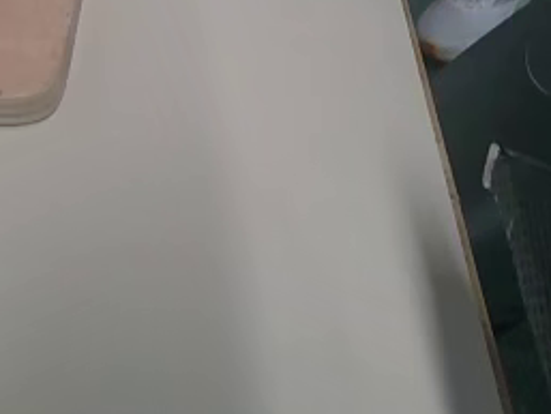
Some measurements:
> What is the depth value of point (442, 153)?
about 0.140 metres
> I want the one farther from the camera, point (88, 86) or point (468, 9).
point (468, 9)
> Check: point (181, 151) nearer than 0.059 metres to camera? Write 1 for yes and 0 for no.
0
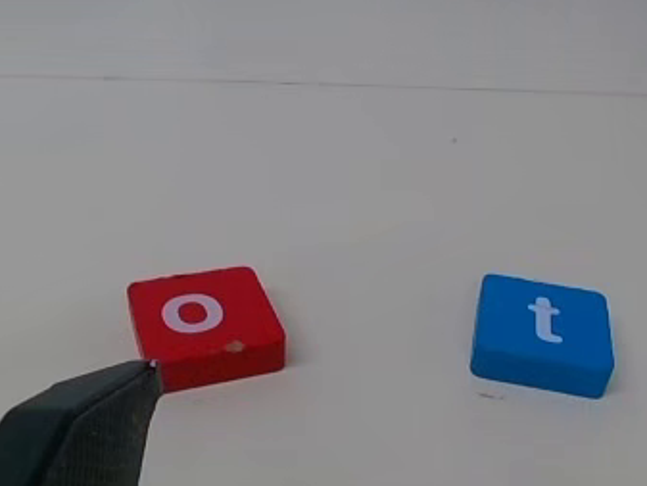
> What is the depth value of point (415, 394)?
about 0.171 metres
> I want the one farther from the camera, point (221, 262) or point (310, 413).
point (221, 262)
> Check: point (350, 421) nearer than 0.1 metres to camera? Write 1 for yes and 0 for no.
0
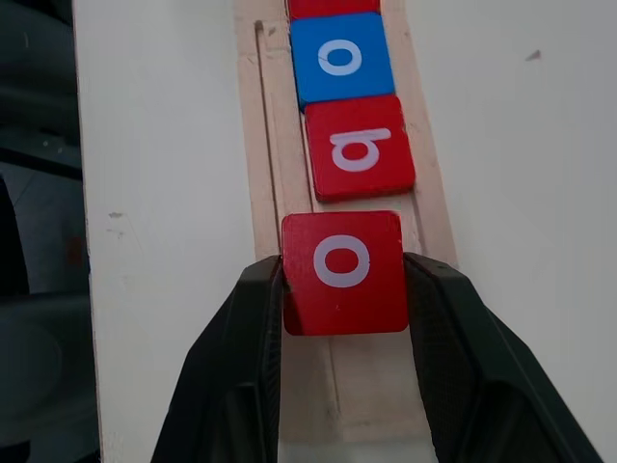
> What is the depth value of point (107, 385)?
about 0.123 metres
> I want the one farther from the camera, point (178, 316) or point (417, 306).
point (178, 316)
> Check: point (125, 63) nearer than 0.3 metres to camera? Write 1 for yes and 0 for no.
1
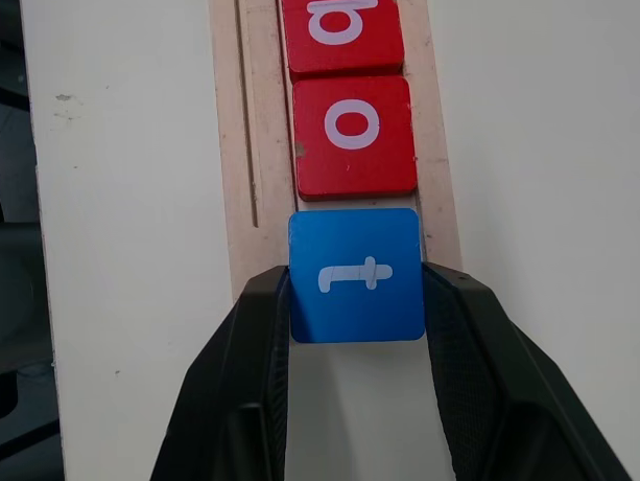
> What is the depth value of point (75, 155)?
about 0.131 metres
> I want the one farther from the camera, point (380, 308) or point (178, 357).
point (178, 357)
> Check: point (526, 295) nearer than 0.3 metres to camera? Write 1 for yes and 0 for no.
1
